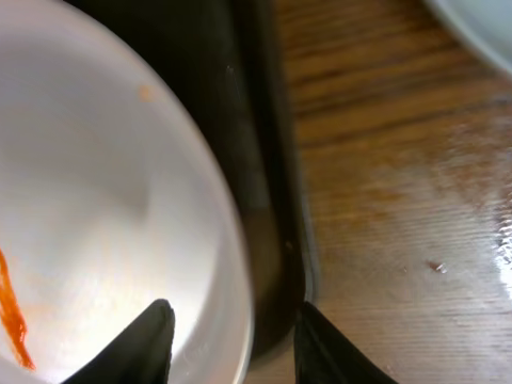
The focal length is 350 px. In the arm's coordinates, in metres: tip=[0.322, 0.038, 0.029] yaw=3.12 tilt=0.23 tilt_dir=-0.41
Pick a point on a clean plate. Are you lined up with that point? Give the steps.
Clean plate: pixel (511, 33)
Where the gripper would land: (252, 249)
Offset right in the image ~ 0.066 m
Offset up in the image ~ 0.073 m
Image right, in the arm's axes = (cos(yaw), sin(yaw)) = (cos(3.12), sin(3.12)) = (-1.000, 0.022)
Image up, in the arm's axes = (-sin(yaw), cos(yaw)) = (-0.022, -1.000)
Move = offset right * image right + offset up * image up = 0.066 * (-1.000, 0.022) + 0.073 * (-0.022, -1.000) = (-0.068, -0.072) m
New position = tip + move = (0.322, 0.038) + (-0.068, -0.072) = (0.254, -0.034) m
Length of the move = sqrt((-0.068)**2 + (-0.072)**2) = 0.099 m
Lined up (within 0.02 m)? 0.099 >= 0.02, so no
